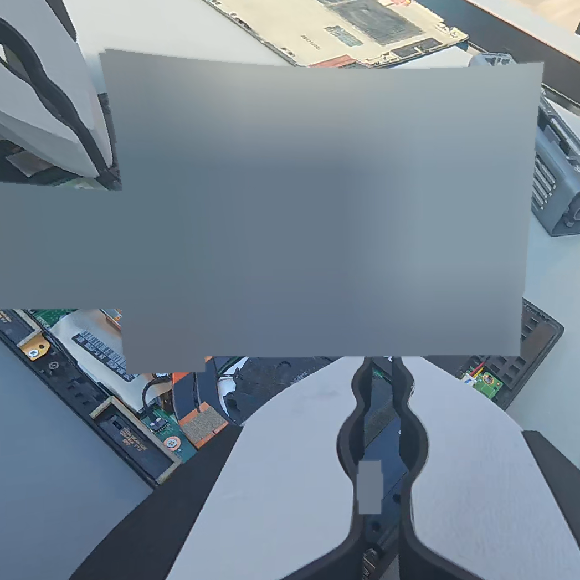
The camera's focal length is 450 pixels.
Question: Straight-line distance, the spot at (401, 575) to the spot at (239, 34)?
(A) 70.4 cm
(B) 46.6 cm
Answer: B

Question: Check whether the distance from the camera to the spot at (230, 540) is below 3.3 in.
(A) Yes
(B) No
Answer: A

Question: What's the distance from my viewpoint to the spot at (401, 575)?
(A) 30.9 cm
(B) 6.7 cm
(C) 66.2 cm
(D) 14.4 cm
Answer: B

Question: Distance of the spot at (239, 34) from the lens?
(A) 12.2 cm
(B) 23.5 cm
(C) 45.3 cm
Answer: C

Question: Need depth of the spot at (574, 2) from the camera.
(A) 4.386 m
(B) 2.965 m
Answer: B

